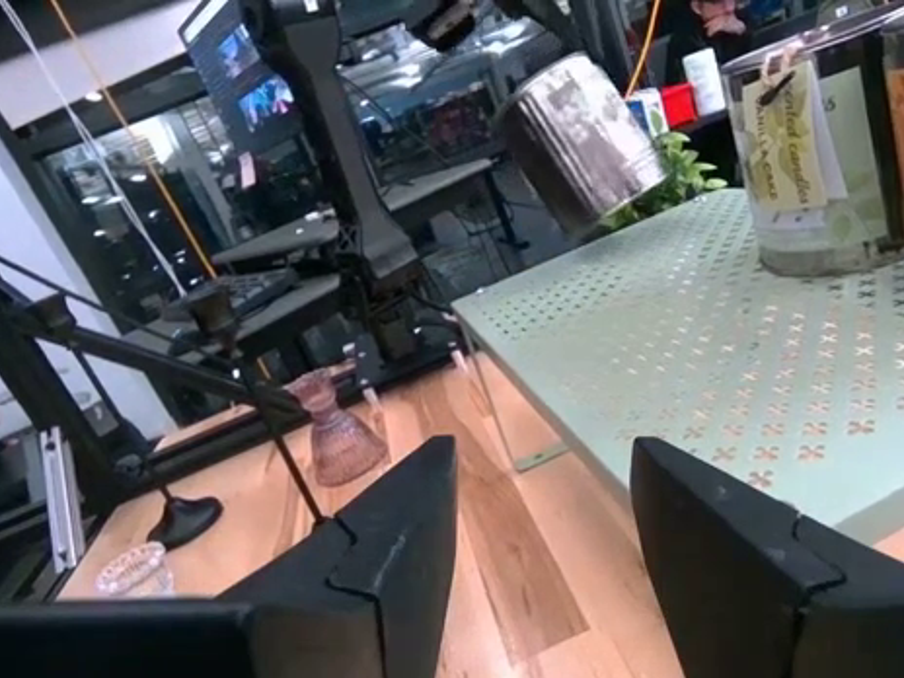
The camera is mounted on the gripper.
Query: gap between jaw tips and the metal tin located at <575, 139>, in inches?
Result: ~11.6 inches.
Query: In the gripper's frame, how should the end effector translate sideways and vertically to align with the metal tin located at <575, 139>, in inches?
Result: Right: 1.3 inches, up: 1.7 inches.
